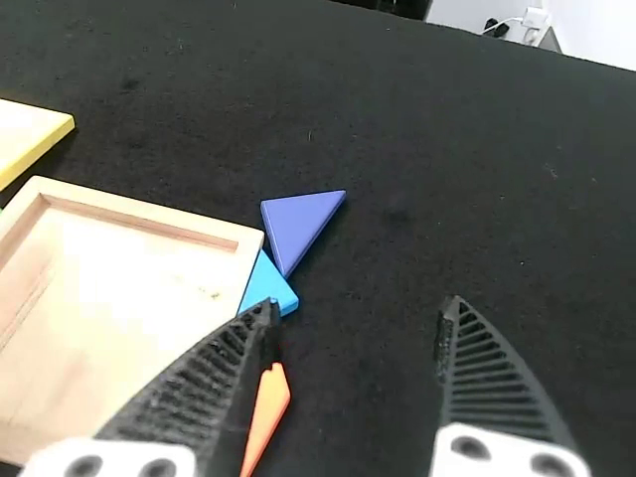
Is it more than 0.08 m from the camera to the spot at (418, 461)? True or false?
true
How far is the spot at (91, 180) from me, looking through this camera? A rough figure will do.
0.23 m
How much distance separates the camera from the spot at (436, 229)? A rough figure will do.
0.24 m
Which one is more distant from the lens: the spot at (375, 337) or the spot at (392, 235)?
the spot at (392, 235)
Any idea how far the spot at (436, 229) is from the spot at (91, 180)? A rough figure will do.
0.18 m
